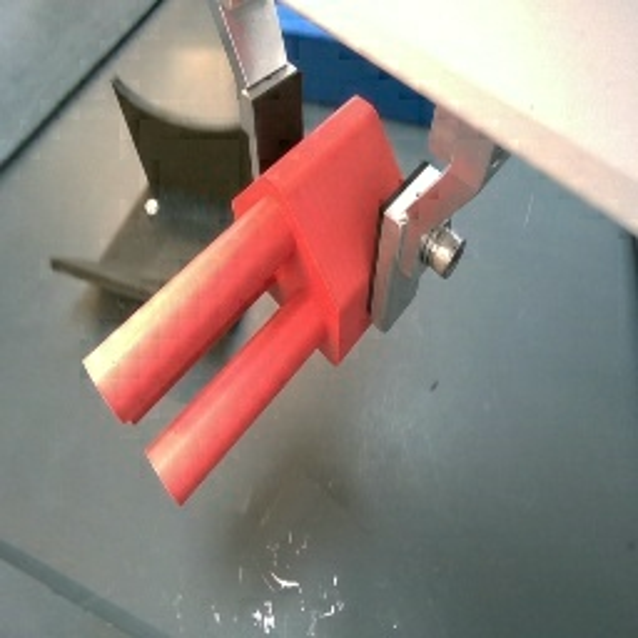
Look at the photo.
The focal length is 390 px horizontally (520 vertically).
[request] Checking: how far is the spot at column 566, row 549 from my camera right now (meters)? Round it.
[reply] I'd say 0.19 meters.
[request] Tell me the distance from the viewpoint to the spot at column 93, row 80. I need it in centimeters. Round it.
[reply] Somewhere near 42 centimeters.
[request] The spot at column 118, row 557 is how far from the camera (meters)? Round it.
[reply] Estimated at 0.20 meters.
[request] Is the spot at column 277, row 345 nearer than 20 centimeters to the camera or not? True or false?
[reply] True
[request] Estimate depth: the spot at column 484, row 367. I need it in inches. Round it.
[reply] 9 inches from the camera.
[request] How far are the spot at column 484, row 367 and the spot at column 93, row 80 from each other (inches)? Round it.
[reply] Roughly 18 inches.
